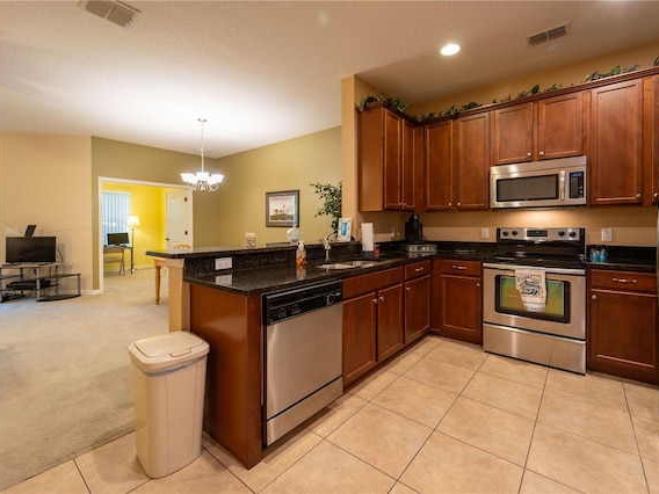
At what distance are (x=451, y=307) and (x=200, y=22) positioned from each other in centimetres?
355

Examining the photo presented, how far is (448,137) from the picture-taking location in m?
3.62

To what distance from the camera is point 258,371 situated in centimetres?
167

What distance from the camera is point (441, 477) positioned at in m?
1.57

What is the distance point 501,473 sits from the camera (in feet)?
5.17

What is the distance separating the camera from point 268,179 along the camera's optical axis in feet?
21.7

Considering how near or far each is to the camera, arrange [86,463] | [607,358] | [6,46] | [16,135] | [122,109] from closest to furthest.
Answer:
[86,463], [607,358], [6,46], [122,109], [16,135]

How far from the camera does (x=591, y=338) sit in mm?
2573

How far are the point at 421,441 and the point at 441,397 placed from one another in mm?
541

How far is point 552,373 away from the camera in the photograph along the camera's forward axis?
2.62m

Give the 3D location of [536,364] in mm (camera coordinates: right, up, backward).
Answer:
(1902, -1078, -2783)

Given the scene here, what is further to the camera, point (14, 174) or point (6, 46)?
point (14, 174)

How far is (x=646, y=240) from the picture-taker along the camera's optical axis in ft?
9.05

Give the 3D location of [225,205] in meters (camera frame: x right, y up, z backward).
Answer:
(-2.51, 1.00, -7.67)

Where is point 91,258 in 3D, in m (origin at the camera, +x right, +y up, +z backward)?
(-4.47, -0.20, -6.04)

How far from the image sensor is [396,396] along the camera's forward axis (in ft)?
7.64

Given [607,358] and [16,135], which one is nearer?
[607,358]

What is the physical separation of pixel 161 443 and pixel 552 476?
78.6 inches

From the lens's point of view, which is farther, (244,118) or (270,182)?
(270,182)

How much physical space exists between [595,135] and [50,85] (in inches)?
233

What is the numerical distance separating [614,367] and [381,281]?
2069 mm

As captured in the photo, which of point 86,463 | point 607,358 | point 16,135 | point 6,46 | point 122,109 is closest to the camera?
point 86,463

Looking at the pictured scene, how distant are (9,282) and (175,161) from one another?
368 cm
